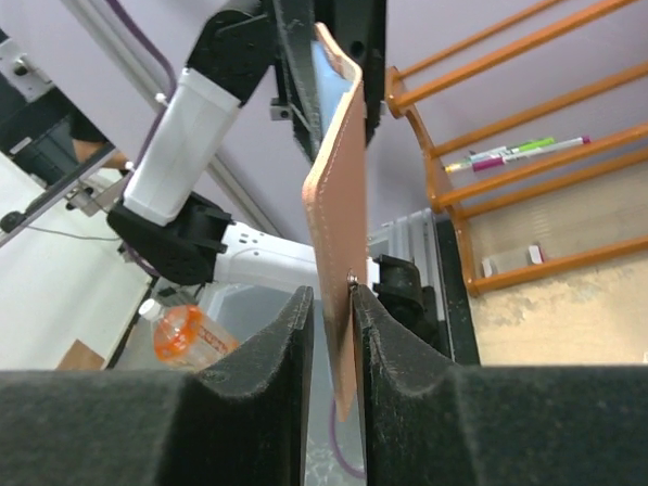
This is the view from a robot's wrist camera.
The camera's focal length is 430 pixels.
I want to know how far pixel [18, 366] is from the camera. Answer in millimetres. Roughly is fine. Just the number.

2324

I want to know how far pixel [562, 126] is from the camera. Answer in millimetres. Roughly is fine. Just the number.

588

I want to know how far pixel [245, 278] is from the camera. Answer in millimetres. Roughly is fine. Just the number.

514

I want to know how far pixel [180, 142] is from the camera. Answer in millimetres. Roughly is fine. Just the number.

400

